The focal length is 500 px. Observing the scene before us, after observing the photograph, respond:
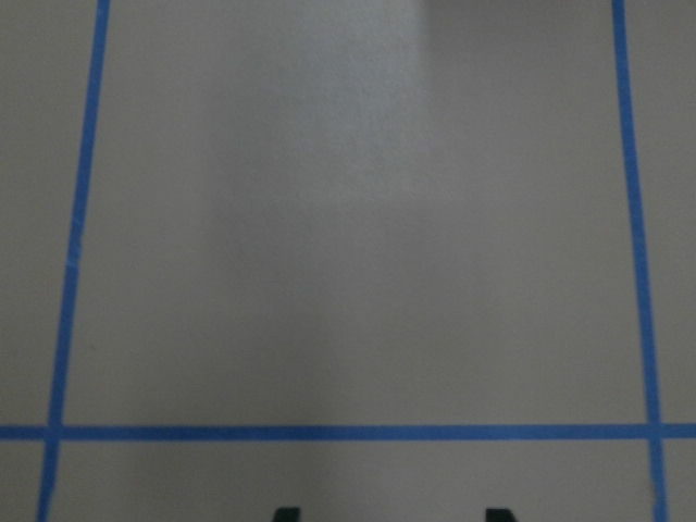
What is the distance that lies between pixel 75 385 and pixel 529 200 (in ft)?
1.116

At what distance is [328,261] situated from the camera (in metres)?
0.355

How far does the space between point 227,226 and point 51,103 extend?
0.538ft

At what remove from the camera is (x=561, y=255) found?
14.12 inches

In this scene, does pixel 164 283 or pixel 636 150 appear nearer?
pixel 164 283

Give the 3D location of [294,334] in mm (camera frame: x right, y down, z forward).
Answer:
(-38, 52, 345)

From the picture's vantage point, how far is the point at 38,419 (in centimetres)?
33.3

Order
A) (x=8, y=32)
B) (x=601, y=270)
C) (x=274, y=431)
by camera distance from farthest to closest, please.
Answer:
(x=8, y=32), (x=601, y=270), (x=274, y=431)

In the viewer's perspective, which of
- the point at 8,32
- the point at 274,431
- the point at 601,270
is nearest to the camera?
the point at 274,431

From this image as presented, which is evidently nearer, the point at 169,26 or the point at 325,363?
the point at 325,363

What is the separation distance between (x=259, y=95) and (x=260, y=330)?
0.174 m

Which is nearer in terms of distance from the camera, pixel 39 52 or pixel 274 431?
pixel 274 431

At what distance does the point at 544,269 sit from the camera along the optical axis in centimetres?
35.7

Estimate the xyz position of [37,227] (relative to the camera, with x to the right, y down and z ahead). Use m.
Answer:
(-0.221, -0.022, 0.356)

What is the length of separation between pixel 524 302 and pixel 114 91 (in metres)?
0.337

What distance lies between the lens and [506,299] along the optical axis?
1.156 feet

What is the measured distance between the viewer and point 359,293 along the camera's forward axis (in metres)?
0.351

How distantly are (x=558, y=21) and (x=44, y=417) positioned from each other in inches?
18.51

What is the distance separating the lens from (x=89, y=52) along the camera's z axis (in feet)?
1.246

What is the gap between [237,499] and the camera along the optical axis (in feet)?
1.073

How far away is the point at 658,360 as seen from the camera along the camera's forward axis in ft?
1.140

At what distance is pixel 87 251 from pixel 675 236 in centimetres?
42.0

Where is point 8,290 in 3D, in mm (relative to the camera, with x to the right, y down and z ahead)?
(-236, 22, 347)
